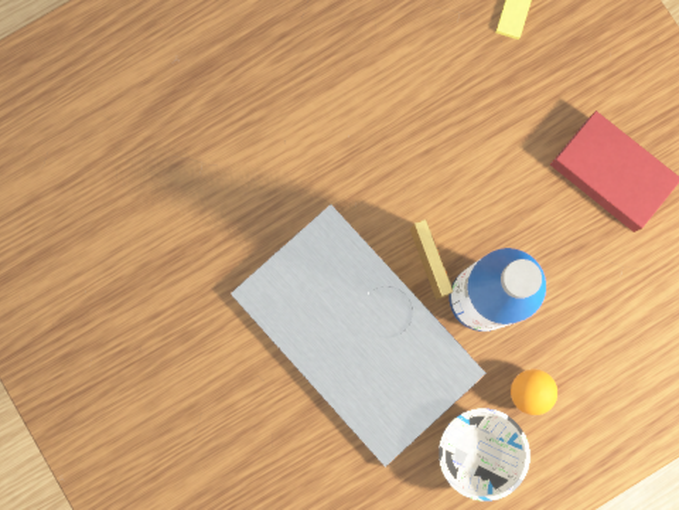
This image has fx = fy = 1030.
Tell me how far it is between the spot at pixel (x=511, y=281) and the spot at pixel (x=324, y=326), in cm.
22
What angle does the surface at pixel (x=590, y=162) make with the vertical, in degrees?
90
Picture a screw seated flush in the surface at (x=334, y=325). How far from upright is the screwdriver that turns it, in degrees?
0
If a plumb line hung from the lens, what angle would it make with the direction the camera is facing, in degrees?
8
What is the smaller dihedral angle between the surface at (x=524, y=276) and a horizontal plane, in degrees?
0
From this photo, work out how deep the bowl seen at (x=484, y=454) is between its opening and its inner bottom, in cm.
3
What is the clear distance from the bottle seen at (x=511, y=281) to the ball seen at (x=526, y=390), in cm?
5
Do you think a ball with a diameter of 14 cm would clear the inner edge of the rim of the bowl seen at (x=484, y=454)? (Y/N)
N
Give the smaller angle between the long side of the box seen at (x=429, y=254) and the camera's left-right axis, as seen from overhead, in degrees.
70
